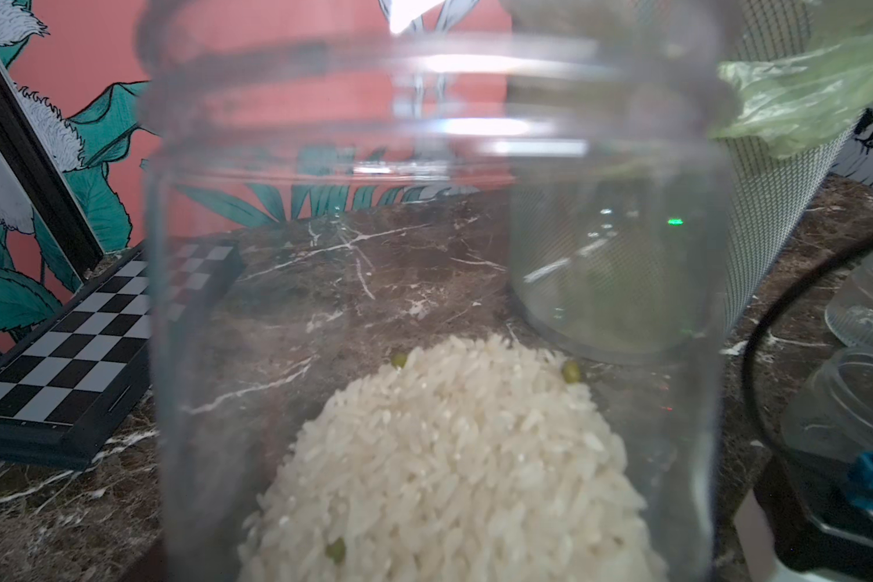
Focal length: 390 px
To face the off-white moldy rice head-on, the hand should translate 10 mm right and 37 mm up.
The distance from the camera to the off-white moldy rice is 57 mm.
